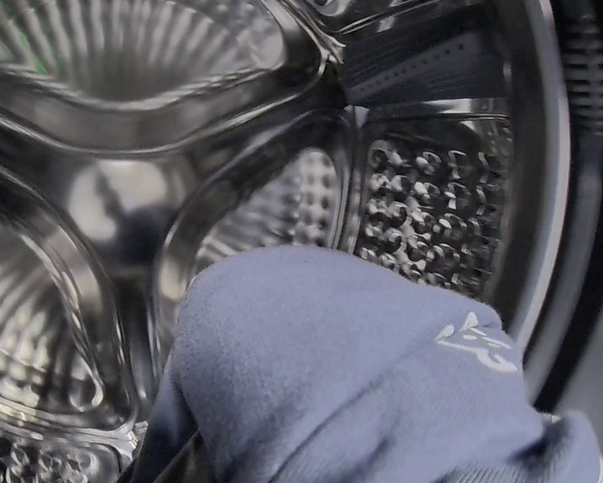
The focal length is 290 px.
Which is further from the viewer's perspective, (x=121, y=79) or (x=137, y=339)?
(x=137, y=339)

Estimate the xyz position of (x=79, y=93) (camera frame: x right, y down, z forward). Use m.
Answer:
(-0.153, -0.111, 0.159)

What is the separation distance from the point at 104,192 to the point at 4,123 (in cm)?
9.4

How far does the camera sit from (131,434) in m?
0.231

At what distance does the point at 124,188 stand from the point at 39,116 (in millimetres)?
85

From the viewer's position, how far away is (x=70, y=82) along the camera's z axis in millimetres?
153

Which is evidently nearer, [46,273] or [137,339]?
[46,273]

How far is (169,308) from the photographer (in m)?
0.225

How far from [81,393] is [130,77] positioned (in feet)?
0.916

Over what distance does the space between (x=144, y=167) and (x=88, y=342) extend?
160 mm

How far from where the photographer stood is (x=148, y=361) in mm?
231

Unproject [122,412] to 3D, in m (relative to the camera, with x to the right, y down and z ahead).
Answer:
(-0.178, 0.174, 0.228)

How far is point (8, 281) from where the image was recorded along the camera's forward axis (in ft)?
0.502

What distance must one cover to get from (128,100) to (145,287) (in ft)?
0.481

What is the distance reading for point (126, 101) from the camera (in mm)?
177

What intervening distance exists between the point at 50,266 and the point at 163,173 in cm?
11.5

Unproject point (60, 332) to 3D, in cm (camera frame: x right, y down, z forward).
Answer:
(-20.1, 7.4, 18.4)

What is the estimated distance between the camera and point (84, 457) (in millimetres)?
189

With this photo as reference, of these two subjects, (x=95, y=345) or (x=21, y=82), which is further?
(x=95, y=345)

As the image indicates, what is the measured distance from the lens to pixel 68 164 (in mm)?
163

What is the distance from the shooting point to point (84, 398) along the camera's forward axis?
20.2 centimetres
